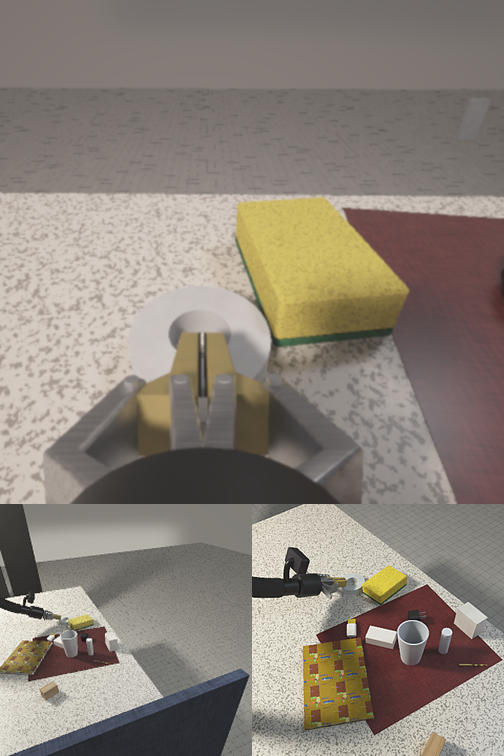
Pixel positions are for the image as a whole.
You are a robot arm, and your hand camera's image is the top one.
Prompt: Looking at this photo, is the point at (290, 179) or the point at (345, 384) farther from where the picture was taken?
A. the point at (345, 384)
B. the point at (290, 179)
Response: B.

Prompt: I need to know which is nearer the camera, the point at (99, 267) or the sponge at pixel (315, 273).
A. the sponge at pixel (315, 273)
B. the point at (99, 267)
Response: A.

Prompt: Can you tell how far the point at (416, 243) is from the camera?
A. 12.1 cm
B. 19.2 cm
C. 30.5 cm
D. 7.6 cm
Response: C.

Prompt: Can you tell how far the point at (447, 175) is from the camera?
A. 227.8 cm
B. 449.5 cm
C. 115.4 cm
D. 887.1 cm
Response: A.

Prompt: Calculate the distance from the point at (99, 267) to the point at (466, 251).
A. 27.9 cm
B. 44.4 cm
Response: A.

